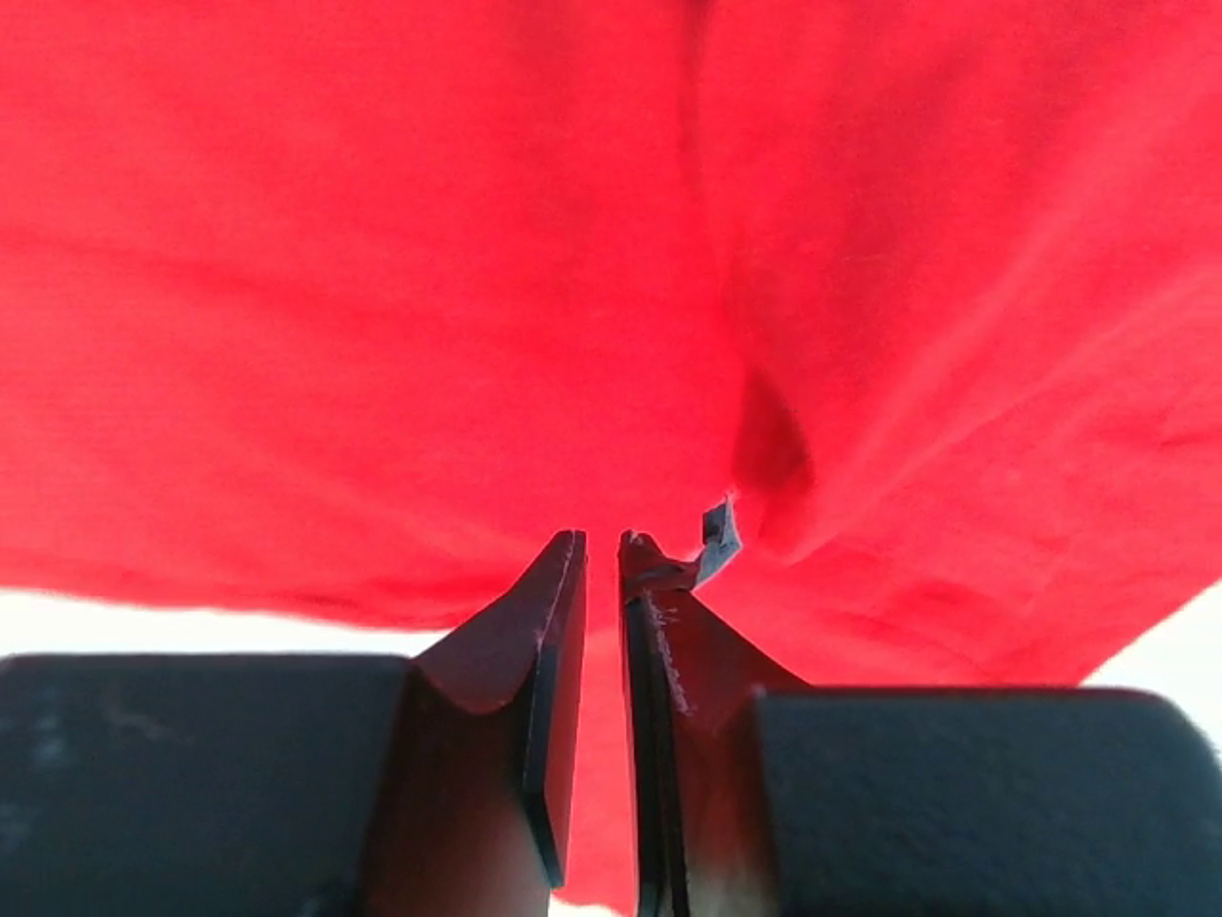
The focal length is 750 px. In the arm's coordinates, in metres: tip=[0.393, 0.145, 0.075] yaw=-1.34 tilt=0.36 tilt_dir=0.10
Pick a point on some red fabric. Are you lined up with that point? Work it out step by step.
Red fabric: pixel (388, 291)
Spot straight below the gripper: (593, 421)
Gap right in the image ~ -0.049 m
Gap up in the image ~ 0.036 m
Image right, in the arm's axes = (cos(yaw), sin(yaw)) = (cos(-1.34), sin(-1.34)) = (0.229, -0.973)
Image up, in the arm's axes = (-sin(yaw), cos(yaw)) = (0.973, 0.229)
Move = gap right * image right + gap up * image up = -0.049 * (0.229, -0.973) + 0.036 * (0.973, 0.229) = (0.024, 0.056) m
Goal = tip + move = (0.393, 0.145) + (0.024, 0.056) = (0.417, 0.201) m
Distance to move = sqrt(0.024**2 + 0.056**2) = 0.061 m
Lined up (within 0.02 m)? 0.061 >= 0.02, so no
